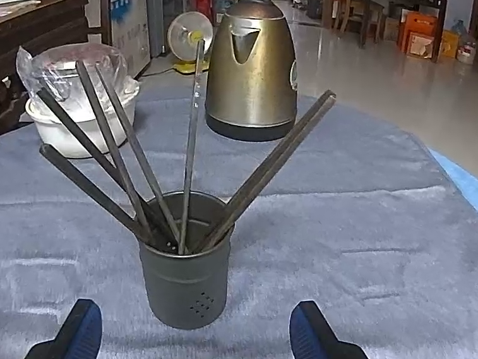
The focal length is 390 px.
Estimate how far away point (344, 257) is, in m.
0.40
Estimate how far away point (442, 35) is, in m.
3.27
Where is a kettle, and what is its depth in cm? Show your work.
Location: (250, 78)
Opposite edges: (209, 65), (295, 65)
Apparent size = 295 - 209 = 86 px
Physical size ≈ 13.8 cm
Depth = focal length × physical size / apparent size = 390 × 13.8 / 86 = 62.6 cm
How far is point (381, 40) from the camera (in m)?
3.56
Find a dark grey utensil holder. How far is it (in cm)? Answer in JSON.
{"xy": [187, 289], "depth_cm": 29.7}
